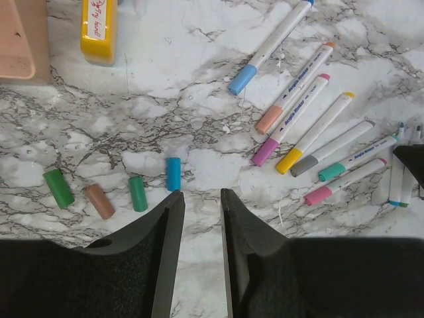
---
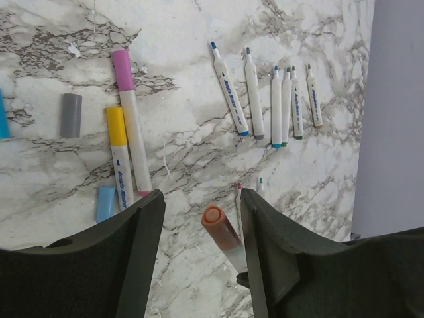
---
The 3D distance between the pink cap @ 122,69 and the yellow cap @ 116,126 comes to 1.7 in.
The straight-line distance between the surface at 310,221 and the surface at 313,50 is 12.2 in.
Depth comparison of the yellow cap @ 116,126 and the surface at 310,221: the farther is the surface at 310,221.
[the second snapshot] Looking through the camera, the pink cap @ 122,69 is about 7.9 in away.
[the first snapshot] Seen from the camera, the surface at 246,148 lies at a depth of 10.5 in.
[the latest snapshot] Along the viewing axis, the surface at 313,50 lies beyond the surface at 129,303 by 13.0 in.
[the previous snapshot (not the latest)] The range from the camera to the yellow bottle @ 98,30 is 6.3 in.
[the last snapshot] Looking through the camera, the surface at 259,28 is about 12.5 in away.
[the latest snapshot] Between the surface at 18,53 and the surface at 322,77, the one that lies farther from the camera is the surface at 322,77.
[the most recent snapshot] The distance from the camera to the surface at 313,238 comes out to 3.1 in.
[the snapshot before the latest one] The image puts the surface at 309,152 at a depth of 11.6 in.
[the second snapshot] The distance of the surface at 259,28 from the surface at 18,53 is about 10.1 in.
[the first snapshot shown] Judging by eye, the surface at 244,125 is 10.3 in from the camera.
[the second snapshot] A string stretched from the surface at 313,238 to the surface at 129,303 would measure 2.5 in.
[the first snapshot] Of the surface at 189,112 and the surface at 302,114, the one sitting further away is the surface at 302,114.
